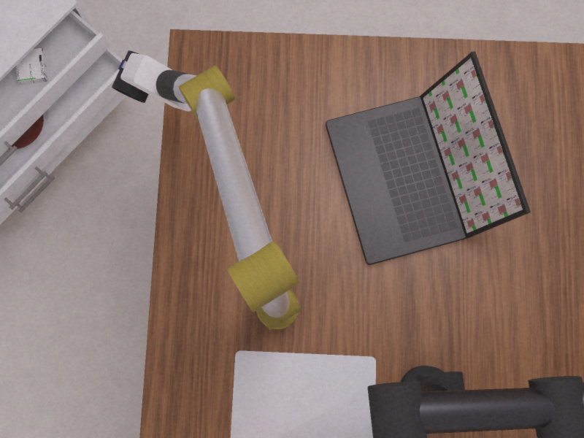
the laptop seen at column 427, row 167 camera distance (meters): 1.36
point column 309, row 163 distance from viewpoint (meters): 1.38
the laptop seen at column 427, row 167 distance from point column 456, row 347 (meters): 0.36
